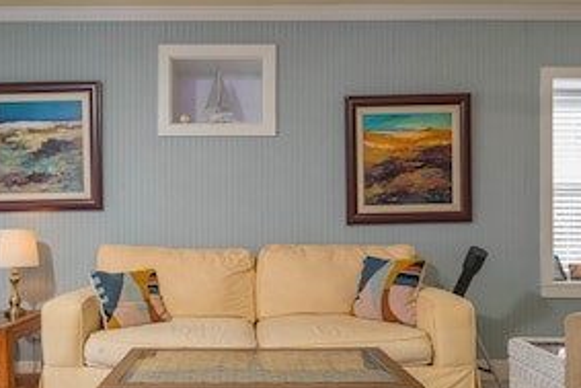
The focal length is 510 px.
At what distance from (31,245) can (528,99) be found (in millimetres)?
3401

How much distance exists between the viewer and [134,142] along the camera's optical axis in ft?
11.1

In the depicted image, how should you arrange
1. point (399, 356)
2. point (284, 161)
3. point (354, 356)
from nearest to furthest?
point (354, 356), point (399, 356), point (284, 161)

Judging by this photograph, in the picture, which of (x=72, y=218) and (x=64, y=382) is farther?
(x=72, y=218)

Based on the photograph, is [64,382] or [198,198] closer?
[64,382]

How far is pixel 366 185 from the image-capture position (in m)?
3.56

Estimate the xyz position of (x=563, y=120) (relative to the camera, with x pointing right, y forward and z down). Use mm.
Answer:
(1876, 3966, -501)

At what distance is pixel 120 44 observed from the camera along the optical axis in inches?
134

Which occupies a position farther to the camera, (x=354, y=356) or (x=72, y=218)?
(x=72, y=218)

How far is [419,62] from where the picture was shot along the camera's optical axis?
12.1 ft

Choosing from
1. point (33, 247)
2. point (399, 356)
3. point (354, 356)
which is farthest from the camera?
point (33, 247)

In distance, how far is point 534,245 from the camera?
371 cm

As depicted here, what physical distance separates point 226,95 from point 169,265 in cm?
129

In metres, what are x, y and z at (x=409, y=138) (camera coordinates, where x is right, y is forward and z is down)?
(0.76, 3.61, -0.36)

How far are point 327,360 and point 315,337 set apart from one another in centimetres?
51

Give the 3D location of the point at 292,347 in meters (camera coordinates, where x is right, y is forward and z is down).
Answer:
(-0.01, 2.47, 0.75)

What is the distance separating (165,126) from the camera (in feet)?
11.1

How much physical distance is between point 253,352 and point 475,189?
218cm

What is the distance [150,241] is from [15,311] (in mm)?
944

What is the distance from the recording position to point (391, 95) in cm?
360

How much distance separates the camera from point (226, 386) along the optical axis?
1.61 metres

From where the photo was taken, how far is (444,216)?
3.62 metres

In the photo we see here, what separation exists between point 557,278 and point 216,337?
2531 mm
